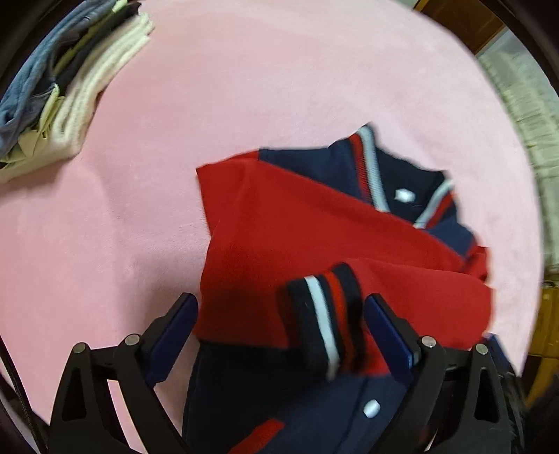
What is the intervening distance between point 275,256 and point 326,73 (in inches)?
7.81

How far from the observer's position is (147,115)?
0.14 meters

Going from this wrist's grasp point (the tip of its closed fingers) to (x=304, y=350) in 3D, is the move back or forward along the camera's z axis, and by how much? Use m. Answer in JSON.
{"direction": "back", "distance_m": 0.022}

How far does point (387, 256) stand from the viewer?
13.4 centimetres

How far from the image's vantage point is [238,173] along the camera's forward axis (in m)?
0.14

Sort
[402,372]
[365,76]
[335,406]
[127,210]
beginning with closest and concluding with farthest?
[402,372]
[335,406]
[127,210]
[365,76]

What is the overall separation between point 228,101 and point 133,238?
13.4cm

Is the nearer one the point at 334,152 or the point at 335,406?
the point at 335,406

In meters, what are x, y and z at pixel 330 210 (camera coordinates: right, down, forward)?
(0.034, -0.017, 0.137)

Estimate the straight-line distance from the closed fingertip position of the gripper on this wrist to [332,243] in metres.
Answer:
0.05

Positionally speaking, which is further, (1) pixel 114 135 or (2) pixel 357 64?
(2) pixel 357 64

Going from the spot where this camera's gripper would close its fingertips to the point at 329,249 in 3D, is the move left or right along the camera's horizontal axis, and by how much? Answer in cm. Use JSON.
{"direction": "right", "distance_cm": 3.2}

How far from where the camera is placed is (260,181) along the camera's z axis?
0.447ft

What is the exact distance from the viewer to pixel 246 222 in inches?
5.08

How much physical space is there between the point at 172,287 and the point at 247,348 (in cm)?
6.4

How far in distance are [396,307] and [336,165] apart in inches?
4.14

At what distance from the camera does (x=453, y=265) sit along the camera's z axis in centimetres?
13.7

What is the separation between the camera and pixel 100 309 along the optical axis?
0.12 metres

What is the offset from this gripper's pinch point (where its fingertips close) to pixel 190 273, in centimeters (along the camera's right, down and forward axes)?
(-5.7, -1.0, 0.2)

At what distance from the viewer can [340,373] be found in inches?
4.25

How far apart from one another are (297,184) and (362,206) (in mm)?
46

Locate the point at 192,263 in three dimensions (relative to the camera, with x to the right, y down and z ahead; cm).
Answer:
(-5.6, 1.8, 13.4)

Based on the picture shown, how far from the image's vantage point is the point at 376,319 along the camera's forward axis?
0.09 metres

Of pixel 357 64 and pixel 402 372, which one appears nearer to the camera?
pixel 402 372

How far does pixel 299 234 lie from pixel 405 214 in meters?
0.09

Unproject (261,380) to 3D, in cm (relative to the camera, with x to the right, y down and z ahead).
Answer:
(-1.0, 8.9, 11.1)

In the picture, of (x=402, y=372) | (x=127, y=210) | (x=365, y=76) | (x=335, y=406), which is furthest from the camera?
(x=365, y=76)
